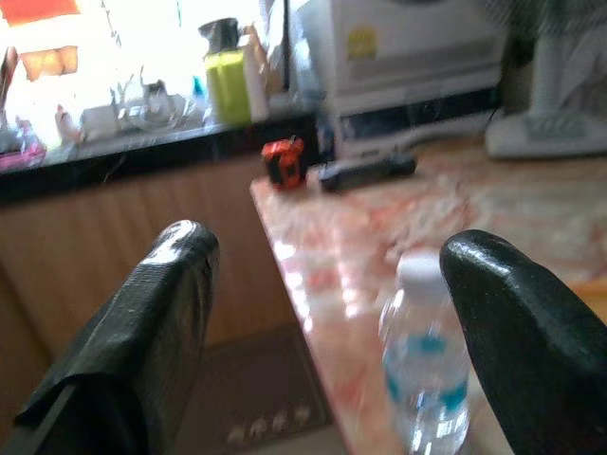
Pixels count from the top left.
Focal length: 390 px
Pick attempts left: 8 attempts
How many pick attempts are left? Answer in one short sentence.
There are 8 attempts left.
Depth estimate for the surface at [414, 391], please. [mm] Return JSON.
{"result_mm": 245}
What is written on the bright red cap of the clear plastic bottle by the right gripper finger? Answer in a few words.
The cap is white, not red.
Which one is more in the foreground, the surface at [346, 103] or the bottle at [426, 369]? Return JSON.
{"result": "bottle at [426, 369]"}
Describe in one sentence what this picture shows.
Two black gripper fingers frame a blurry indoor scene with a marbled tabletop holding several items, and a cluttered dark counter in the background.
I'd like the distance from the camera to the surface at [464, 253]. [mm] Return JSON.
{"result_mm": 91}
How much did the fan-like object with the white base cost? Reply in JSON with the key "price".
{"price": "cannot tell from the photo"}
